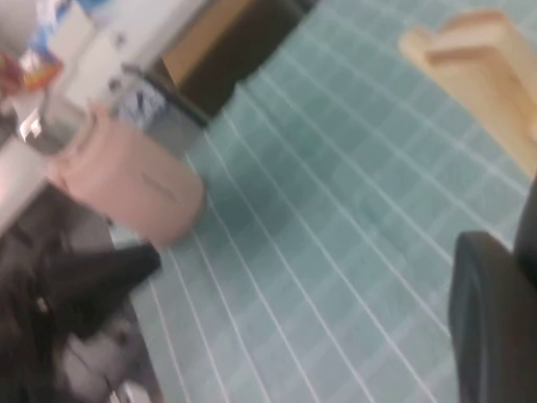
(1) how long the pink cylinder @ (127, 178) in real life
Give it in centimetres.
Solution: 18.2cm.
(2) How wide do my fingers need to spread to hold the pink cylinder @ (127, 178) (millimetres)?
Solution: 110mm.
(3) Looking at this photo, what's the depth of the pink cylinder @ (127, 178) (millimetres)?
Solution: 751mm.
